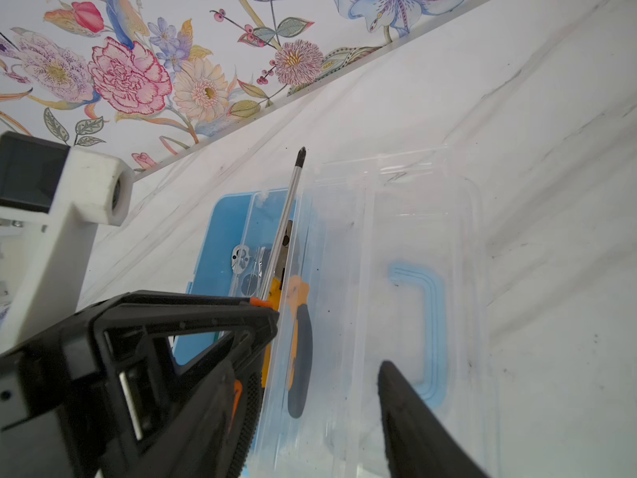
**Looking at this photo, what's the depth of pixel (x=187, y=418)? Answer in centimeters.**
Around 6.8 centimetres.

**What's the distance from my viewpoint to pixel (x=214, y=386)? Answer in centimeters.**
Around 8.0 centimetres.

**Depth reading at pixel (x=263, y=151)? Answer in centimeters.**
Around 47.3 centimetres.

